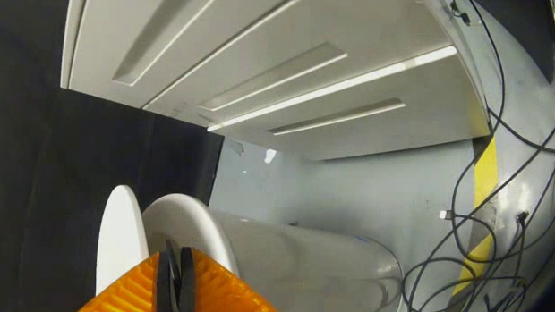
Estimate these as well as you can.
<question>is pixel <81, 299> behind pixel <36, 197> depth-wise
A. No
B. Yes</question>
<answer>B</answer>
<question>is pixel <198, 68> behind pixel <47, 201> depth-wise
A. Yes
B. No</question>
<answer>B</answer>
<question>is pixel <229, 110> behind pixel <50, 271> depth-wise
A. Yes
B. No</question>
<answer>B</answer>
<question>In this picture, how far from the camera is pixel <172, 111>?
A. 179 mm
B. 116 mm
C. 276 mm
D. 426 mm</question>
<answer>D</answer>
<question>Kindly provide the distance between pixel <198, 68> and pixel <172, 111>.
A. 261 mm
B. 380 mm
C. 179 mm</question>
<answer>C</answer>
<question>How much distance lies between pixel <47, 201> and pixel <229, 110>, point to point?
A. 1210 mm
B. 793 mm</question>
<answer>B</answer>
